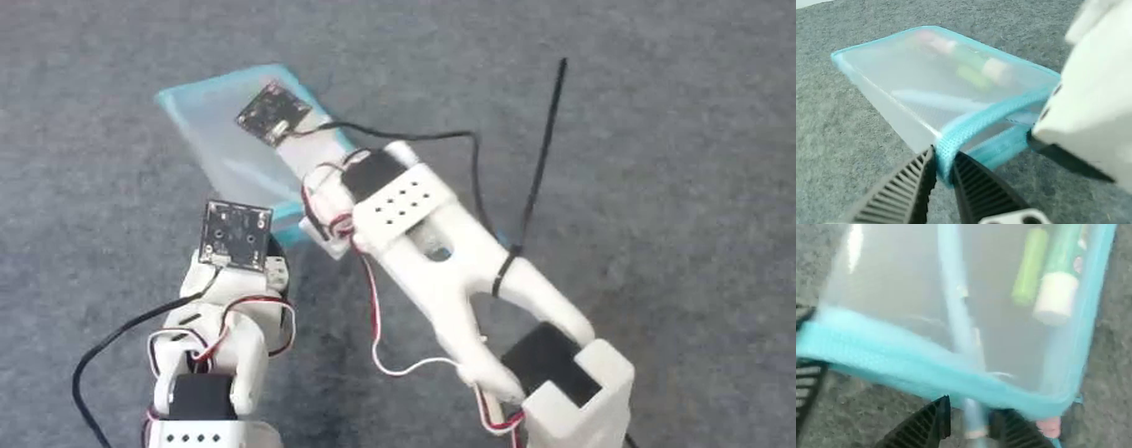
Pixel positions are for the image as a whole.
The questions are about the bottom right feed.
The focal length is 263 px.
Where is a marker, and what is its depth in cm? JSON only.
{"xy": [1030, 265], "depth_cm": 17.7}
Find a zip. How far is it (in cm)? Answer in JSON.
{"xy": [916, 365], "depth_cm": 11.8}
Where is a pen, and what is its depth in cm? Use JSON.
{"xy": [957, 329], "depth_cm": 16.5}
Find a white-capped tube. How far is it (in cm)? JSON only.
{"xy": [1059, 282], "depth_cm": 17.6}
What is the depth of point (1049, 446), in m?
0.097
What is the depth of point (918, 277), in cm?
17.1
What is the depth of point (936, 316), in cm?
16.8
